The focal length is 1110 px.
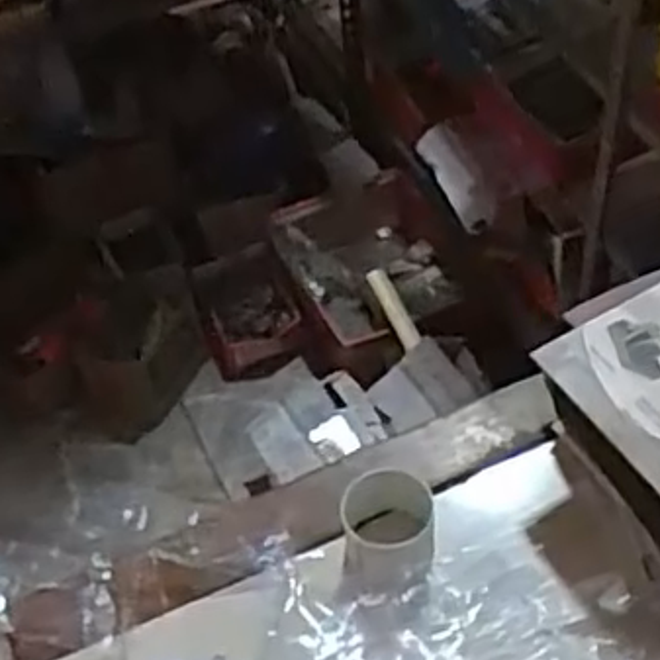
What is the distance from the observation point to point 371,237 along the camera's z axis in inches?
74.04

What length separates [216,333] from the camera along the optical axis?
1860mm

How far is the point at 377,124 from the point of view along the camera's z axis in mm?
1955

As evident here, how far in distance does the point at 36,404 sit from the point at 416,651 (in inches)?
49.14

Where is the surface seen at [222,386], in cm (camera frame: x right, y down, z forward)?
(-17.1, 9.5, 185.6)

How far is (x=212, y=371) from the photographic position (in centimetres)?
185.5

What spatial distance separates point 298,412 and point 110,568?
924mm

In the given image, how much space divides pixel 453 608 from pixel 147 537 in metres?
0.216

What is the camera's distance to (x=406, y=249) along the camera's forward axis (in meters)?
1.860

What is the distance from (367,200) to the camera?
1.929 m

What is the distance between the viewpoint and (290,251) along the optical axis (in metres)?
1.847

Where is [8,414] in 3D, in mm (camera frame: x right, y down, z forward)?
(-496, 135, 1823)

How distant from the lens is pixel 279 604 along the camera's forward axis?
0.735 m

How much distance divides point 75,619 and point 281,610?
0.440 ft

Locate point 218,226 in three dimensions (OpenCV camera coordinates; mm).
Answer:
(-191, -182, 2016)

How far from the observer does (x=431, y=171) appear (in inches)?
70.87

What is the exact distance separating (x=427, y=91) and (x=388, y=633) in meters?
1.259
